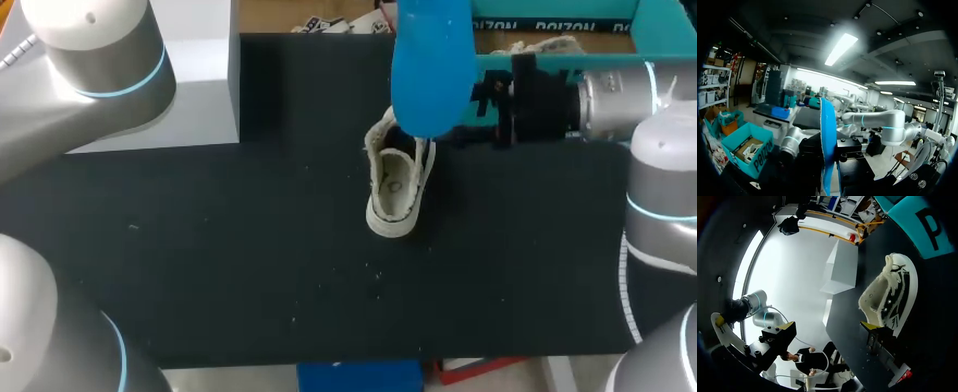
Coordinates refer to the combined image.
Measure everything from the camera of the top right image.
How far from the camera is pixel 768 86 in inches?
55.49

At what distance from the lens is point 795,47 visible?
10.467 ft

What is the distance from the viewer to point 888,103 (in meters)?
5.16

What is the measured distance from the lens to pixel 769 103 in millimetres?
1456

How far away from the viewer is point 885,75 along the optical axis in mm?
3438

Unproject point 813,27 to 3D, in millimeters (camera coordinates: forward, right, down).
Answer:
(1782, -478, -2109)

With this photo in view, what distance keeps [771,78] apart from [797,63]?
12.107 feet

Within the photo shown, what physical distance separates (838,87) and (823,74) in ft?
3.95

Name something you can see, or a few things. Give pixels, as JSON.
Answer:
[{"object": "insole", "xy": [828, 134]}]

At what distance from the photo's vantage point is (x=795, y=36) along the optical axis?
7.694 feet

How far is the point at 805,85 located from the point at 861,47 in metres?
3.73

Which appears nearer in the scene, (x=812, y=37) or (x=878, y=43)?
(x=878, y=43)

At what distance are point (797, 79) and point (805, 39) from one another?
2707 millimetres

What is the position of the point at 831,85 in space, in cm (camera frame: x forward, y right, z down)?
(514.5, 10.7, -91.9)

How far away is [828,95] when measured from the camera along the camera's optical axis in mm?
1369

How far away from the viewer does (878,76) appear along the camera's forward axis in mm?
3960

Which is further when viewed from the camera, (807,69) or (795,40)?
(807,69)

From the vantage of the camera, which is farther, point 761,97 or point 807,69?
point 807,69
